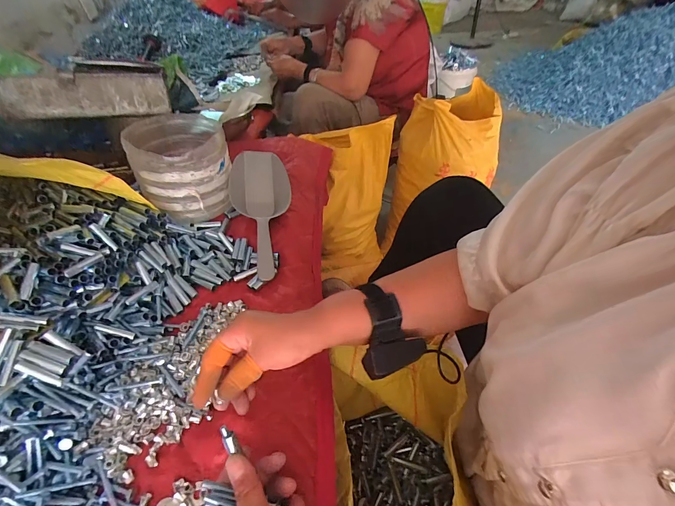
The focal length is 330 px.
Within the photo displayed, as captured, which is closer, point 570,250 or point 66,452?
point 570,250

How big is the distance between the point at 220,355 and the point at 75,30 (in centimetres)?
144.2

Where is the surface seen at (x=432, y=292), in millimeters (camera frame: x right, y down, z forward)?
(108, 44, 369)

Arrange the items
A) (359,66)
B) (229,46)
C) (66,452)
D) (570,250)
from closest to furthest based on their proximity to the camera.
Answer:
1. (570,250)
2. (66,452)
3. (359,66)
4. (229,46)

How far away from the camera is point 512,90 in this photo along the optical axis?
2.17 metres

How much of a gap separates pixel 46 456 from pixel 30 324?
14.8 cm

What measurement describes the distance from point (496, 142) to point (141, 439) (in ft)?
3.11

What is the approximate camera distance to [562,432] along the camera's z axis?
20.9cm

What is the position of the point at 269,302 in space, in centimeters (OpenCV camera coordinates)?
(-9.9, 7.2, 47.5)

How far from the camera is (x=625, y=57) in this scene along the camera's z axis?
1667 millimetres

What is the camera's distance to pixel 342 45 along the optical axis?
93.7cm

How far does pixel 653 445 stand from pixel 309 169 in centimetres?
68.3

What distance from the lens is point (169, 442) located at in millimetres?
360

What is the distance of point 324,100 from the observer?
3.185 feet

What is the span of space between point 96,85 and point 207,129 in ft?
0.66

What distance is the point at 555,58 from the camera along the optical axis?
80.87 inches

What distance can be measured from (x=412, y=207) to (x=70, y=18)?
134.8 cm

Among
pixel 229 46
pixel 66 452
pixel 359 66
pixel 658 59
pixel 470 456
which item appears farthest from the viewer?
pixel 658 59

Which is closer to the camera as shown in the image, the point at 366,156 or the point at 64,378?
the point at 64,378

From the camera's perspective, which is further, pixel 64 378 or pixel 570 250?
pixel 64 378

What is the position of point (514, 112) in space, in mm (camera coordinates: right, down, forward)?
(1083, -863, 1997)

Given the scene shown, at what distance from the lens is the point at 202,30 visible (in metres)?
1.13

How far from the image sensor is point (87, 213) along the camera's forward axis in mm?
480
